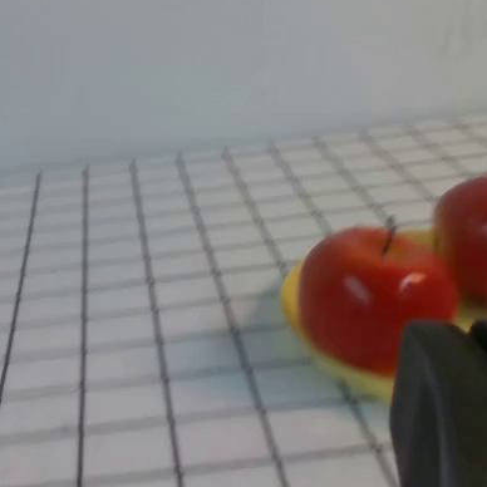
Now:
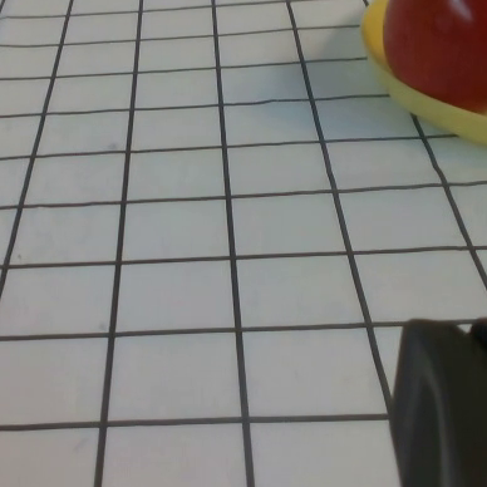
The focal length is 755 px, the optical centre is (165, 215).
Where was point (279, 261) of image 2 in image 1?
out of view
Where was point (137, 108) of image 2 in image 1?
[87, 388]
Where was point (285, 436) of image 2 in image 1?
out of view
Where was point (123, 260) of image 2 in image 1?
out of view
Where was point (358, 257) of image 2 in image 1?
out of view
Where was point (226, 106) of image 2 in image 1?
[170, 380]
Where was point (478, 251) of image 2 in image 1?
out of view
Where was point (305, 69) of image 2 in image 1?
[237, 338]
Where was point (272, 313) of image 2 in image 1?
out of view
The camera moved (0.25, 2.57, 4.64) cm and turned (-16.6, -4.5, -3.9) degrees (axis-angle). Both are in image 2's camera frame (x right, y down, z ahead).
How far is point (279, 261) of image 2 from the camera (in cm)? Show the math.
In image 1: out of view, so can't triangulate
Depth ≈ 31.1 cm
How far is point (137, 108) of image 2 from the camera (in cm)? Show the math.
In image 1: (87, 388)
Lens distortion: small
Corrected for the turn = (87, 388) rotated by (16.6, 4.5, 3.9) degrees = (144, 162)
Shift in y = 162 − 108 = 54 px
Pixels from centre = 162 − 215 = -53 px
Depth = (focal length × move down − pixels from centre × move ahead) ÷ shift = (755 × 2.57 − (-53) × 4.64) ÷ 54 = (1940.35 − (-245.92)) ÷ 54 = 2186.27 ÷ 54 = 40.5 cm
